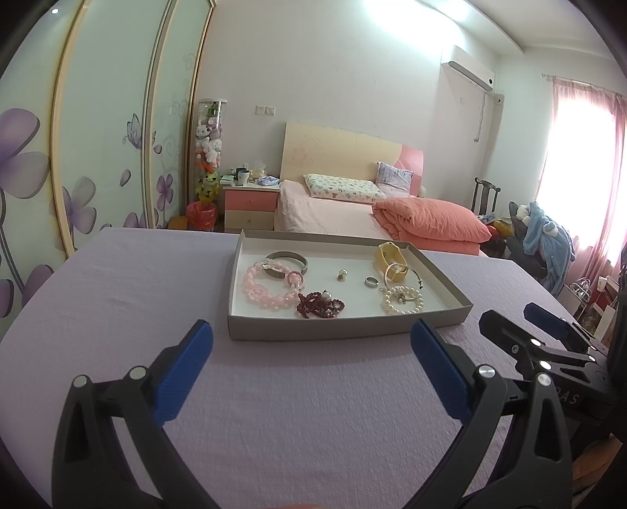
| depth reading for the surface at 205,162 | 1.79 m |
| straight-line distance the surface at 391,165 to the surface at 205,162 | 1.73 m |
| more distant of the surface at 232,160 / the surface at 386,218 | the surface at 232,160 |
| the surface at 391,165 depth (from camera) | 2.16 m |
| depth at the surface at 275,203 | 1.94 m |
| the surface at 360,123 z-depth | 2.06 m |
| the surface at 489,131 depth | 2.29 m |
